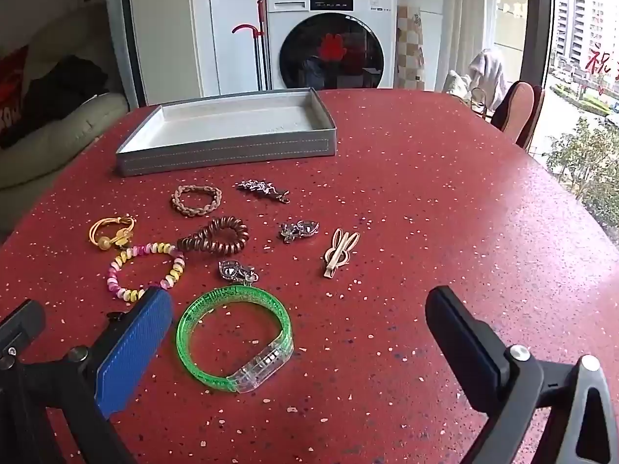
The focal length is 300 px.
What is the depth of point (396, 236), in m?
0.253
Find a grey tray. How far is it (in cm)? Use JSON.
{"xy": [276, 124], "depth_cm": 46.0}
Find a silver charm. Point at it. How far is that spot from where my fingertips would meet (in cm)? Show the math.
Where the fingertips would meet: pixel (299, 287), depth ≈ 12.9 cm
Silver charm: pixel (290, 232), depth ≈ 25.4 cm
Forward = object depth - fingertip depth = 25.4 - 12.9 = 12.5 cm
Right of the fingertips ≈ -0.7 cm
Down from the fingertips ≈ -1.2 cm
Total distance = √(forward² + right² + down²) = √(12.5² + (-0.7)² + (-1.2)²) = 12.6 cm
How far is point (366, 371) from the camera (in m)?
0.158
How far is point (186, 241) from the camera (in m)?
0.231
